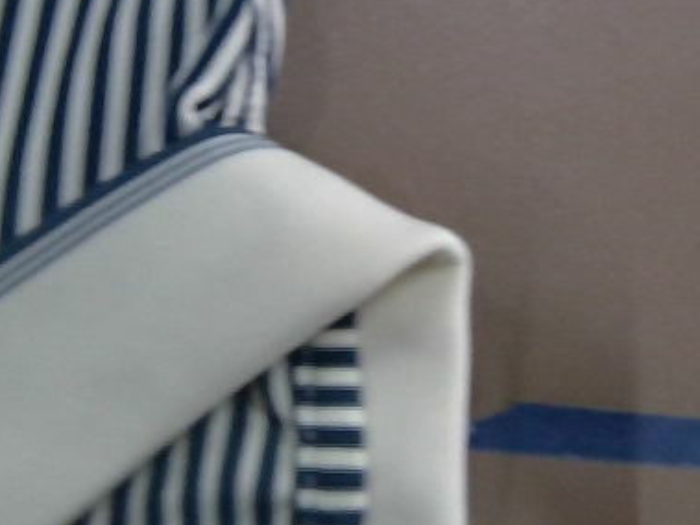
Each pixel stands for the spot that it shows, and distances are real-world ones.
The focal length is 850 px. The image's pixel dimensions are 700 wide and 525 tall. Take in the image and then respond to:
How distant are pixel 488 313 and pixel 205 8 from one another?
77mm

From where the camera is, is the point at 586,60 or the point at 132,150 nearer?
the point at 132,150

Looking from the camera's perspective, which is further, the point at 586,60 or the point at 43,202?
the point at 586,60

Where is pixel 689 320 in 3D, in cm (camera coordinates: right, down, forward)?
(7.0, 1.2, 17.2)

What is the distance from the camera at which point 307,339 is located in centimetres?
14.7

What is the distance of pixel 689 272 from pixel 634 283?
0.013 metres

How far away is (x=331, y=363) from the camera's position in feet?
0.489

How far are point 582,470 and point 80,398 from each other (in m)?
0.094

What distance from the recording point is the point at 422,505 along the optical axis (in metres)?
0.152

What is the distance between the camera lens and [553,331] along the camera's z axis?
0.167 meters

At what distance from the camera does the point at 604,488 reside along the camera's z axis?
0.169 m

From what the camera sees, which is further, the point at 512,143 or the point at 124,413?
the point at 512,143

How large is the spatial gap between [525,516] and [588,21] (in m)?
0.099

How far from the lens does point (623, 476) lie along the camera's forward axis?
0.555 feet

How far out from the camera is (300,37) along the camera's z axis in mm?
157

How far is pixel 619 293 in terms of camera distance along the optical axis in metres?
0.169

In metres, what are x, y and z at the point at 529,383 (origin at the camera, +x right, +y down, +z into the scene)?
(0.035, 0.023, 0.166)

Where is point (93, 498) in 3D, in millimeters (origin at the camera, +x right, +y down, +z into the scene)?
(-41, 37, 144)

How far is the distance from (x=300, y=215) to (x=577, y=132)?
0.205 ft

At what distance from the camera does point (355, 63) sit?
15.9cm

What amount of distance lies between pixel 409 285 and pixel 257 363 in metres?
0.029
